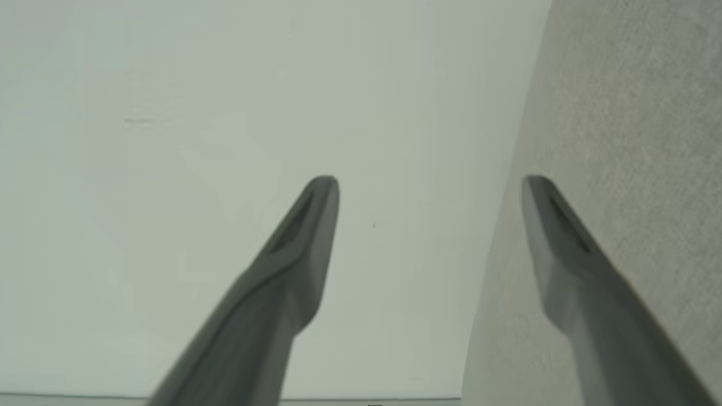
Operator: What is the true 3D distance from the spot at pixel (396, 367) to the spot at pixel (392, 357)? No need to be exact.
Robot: 4 centimetres
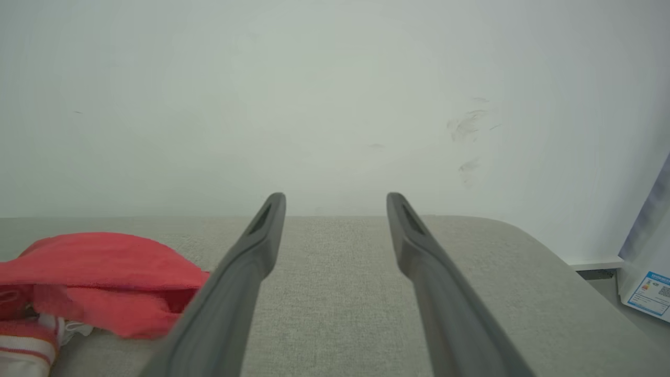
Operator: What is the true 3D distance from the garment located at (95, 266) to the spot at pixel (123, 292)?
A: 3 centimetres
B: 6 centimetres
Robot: A
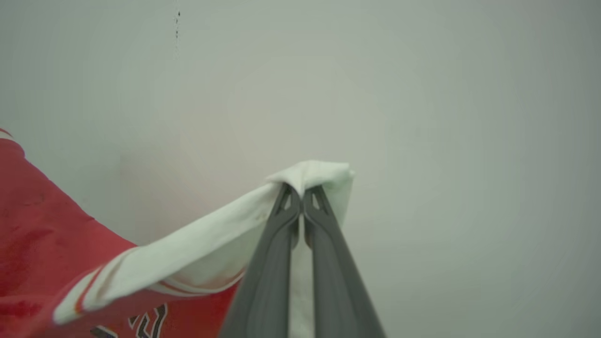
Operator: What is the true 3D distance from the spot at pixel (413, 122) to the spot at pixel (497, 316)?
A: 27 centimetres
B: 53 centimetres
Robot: A
